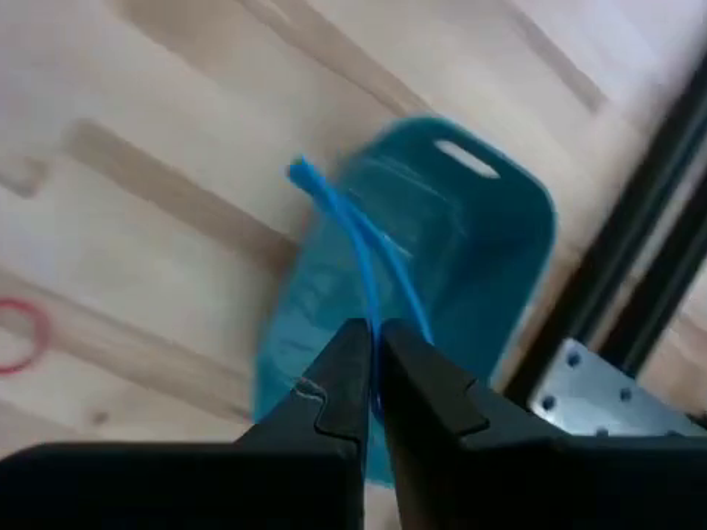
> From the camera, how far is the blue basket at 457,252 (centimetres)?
Around 26.7 cm
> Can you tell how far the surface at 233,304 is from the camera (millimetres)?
Around 239 mm
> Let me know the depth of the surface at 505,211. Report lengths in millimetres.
Around 237 mm
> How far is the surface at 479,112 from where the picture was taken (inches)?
Around 10.5 in
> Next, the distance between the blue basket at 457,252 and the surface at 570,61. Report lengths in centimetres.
Around 13.3 cm
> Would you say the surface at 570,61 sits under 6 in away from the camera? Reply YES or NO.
NO
